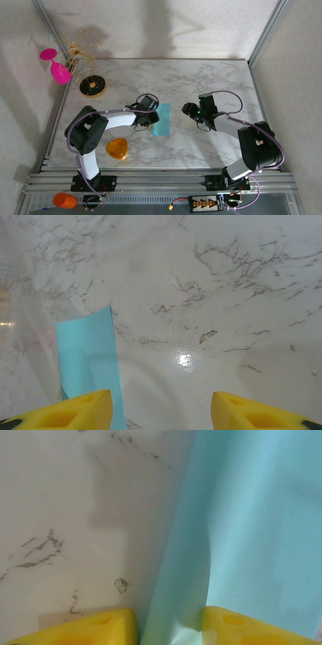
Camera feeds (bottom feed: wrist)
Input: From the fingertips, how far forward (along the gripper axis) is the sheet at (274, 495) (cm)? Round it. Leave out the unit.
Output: 3
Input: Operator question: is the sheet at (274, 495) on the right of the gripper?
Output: yes
